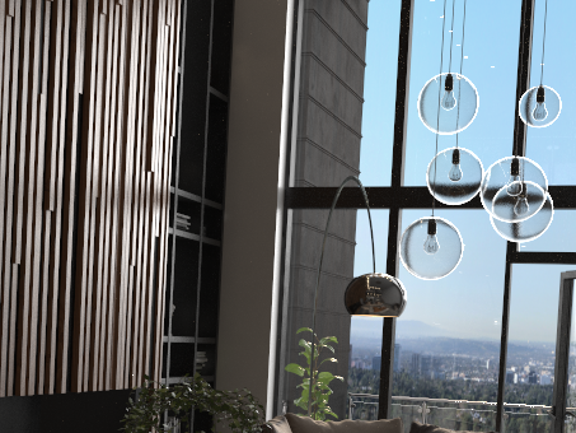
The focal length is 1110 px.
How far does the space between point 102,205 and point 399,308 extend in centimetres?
179

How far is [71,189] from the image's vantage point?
5923 mm

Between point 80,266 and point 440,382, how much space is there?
3365mm

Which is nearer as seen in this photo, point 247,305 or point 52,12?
point 52,12

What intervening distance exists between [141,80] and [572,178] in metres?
3.26

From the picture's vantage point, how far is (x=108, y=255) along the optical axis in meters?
6.41

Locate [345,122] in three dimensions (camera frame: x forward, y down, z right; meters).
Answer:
(8.77, -0.69, 0.42)

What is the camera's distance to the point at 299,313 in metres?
8.70

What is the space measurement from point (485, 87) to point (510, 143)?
0.46m

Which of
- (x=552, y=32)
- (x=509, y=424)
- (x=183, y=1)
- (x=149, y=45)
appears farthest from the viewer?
(x=509, y=424)

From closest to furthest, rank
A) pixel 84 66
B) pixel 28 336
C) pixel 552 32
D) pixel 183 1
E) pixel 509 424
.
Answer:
1. pixel 28 336
2. pixel 84 66
3. pixel 183 1
4. pixel 552 32
5. pixel 509 424

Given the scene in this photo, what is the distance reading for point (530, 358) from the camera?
82.7ft

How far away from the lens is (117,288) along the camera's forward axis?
21.3 feet

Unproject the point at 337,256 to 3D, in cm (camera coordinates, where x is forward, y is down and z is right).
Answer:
(867, 31, 38)

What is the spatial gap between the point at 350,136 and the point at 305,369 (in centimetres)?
181

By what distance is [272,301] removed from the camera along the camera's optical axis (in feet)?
27.9

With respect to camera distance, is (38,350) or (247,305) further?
(247,305)

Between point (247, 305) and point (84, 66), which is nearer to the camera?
point (84, 66)

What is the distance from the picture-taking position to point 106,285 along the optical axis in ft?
20.8

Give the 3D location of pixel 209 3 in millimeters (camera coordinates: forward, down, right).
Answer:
(8397, -1528, -586)

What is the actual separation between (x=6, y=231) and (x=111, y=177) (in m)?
1.17

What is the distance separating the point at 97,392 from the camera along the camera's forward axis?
670 centimetres

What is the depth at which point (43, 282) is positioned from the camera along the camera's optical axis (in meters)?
5.66
